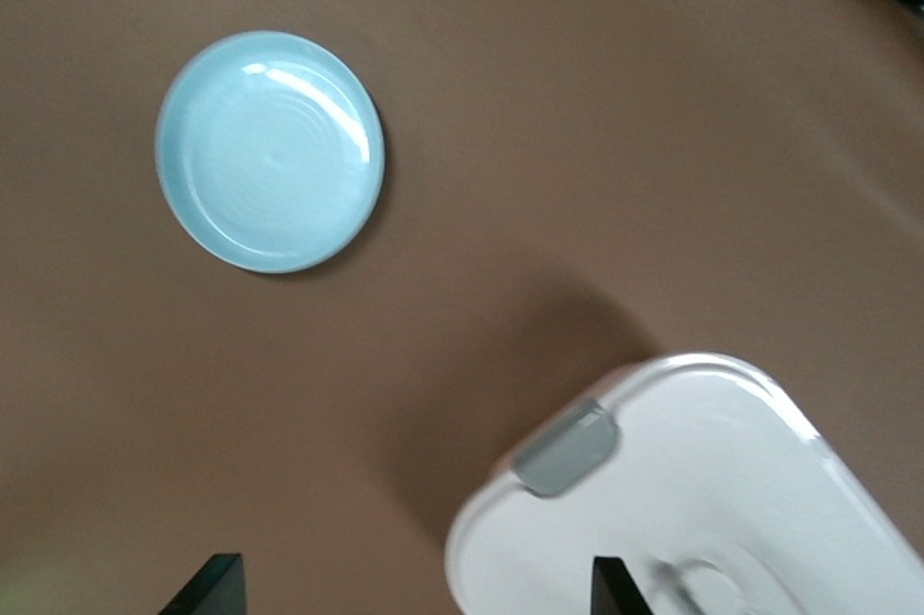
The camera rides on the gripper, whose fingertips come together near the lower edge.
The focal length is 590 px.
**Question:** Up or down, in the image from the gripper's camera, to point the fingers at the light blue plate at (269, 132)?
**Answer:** up

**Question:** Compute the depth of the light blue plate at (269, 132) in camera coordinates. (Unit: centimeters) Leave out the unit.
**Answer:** 47.7

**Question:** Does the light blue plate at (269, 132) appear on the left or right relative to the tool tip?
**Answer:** left

